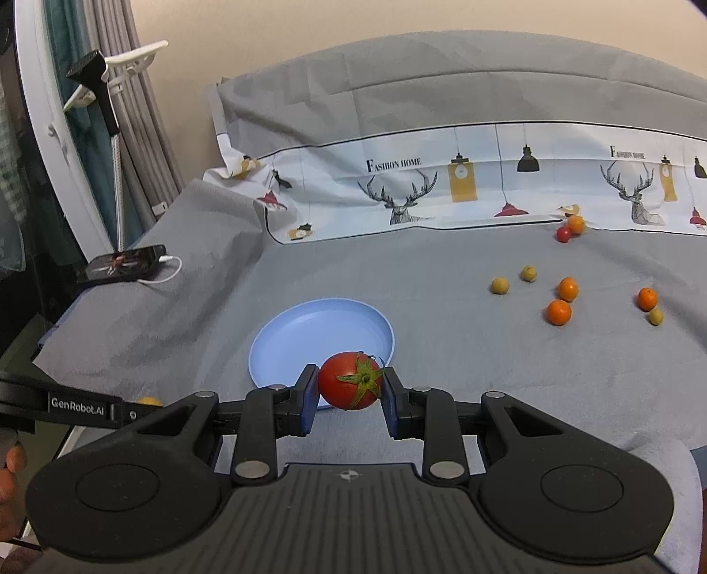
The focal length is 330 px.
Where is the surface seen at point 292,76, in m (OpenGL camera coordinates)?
(-0.142, 0.529, -0.660)

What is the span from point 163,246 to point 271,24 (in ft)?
2.400

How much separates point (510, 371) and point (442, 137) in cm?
53.6

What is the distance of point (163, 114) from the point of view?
0.899m

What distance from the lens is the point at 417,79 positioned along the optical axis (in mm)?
610

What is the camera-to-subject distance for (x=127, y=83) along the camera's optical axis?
617 millimetres

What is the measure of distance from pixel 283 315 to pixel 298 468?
1.441ft

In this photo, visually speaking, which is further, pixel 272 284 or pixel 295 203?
pixel 295 203

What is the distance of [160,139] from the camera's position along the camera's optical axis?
91.6 centimetres

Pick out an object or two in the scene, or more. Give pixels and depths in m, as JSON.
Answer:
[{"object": "red tomato", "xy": [349, 380], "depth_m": 0.125}]

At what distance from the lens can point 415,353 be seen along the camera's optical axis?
0.421 metres

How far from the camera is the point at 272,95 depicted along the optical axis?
68.3cm

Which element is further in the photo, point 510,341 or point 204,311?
point 204,311

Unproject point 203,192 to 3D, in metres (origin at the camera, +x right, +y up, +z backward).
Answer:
(-0.276, 0.192, -0.552)

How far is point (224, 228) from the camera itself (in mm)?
562

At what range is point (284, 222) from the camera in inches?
29.48

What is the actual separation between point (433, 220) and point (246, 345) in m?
0.461

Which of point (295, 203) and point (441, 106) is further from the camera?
point (295, 203)
